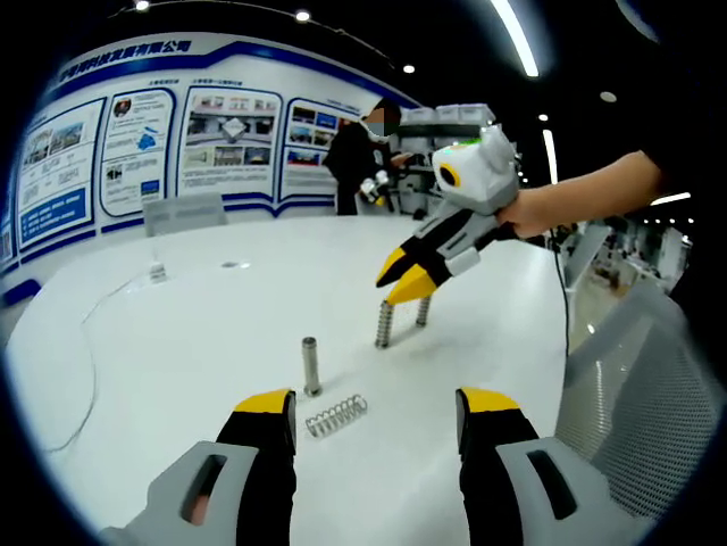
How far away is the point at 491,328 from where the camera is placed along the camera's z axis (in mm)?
332

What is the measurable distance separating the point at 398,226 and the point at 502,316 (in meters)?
0.870

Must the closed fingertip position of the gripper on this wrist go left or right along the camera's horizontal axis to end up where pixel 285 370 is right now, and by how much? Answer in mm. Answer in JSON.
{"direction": "left", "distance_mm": 90}

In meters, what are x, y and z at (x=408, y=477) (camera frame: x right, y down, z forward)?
(0.026, 0.139, 0.126)

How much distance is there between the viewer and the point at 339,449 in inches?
5.71

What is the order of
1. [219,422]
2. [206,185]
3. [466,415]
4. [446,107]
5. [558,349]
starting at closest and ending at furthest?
[466,415] → [219,422] → [558,349] → [206,185] → [446,107]

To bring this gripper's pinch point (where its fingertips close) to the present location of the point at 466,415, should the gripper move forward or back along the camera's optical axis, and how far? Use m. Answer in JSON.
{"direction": "back", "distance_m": 0.040}

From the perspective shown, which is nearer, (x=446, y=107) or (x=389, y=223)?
(x=389, y=223)

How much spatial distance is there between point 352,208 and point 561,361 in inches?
58.47

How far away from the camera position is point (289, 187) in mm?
2183

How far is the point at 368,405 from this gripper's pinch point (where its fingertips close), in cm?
9.2

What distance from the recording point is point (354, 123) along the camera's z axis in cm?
145.1

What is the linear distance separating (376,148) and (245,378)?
67.94 inches

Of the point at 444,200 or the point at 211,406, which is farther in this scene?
the point at 444,200

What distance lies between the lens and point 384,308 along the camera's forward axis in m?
0.255

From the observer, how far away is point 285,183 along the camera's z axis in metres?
2.140

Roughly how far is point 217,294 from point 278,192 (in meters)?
2.091

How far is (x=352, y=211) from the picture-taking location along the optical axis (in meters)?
1.565

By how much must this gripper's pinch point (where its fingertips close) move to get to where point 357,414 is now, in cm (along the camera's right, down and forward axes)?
(-1.6, 5.6, 6.4)

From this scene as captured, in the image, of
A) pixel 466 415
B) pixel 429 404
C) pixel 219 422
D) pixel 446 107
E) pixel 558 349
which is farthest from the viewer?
pixel 446 107

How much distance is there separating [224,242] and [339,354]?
58.7 cm

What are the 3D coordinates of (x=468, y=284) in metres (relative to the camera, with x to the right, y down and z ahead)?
(0.212, 0.013, 0.499)

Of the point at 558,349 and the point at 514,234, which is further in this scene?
the point at 558,349

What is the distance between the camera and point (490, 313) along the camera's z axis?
38.1 cm

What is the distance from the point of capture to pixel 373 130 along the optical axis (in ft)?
4.879

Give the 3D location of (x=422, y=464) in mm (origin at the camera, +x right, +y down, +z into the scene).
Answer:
(37, 137, 136)

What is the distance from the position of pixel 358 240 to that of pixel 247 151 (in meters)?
1.750
